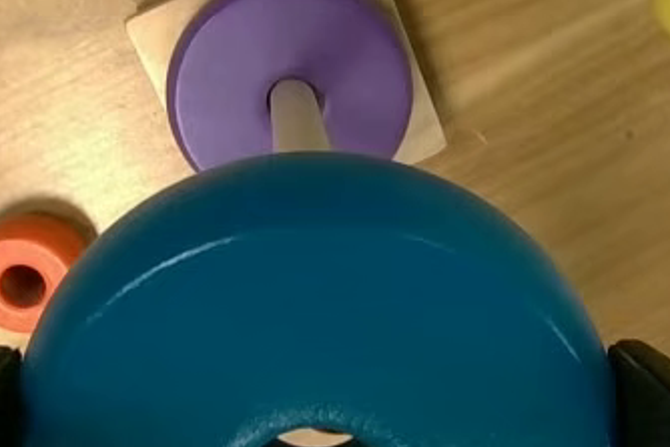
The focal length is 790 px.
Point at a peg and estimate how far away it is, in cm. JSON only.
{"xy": [295, 119], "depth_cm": 20.5}
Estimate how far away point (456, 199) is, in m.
0.083
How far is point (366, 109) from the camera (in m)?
0.247
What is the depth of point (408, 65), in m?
0.249
